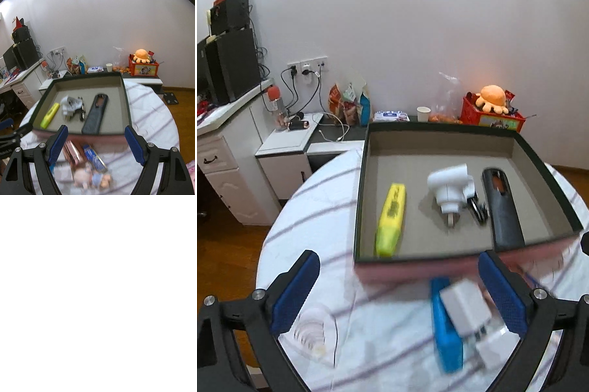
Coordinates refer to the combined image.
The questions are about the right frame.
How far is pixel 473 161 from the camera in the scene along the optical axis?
334 millimetres

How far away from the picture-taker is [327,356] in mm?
139

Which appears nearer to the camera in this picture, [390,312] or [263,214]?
[390,312]

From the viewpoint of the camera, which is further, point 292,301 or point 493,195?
point 493,195

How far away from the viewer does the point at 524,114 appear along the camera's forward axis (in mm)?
1077

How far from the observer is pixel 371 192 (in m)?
0.28

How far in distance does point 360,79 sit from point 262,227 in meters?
1.06

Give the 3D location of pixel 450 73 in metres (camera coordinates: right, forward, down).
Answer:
(0.314, 0.932, -0.679)

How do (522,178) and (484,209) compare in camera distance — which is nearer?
(484,209)

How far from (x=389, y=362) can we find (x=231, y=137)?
3.178ft

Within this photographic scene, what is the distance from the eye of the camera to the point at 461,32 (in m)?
0.74

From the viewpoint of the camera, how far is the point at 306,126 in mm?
954

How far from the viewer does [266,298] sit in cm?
6.2

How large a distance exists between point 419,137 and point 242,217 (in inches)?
47.63

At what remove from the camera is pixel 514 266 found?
198mm

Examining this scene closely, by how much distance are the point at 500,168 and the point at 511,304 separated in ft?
1.02

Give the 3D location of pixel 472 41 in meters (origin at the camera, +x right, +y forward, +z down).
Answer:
(0.422, 0.778, -0.833)
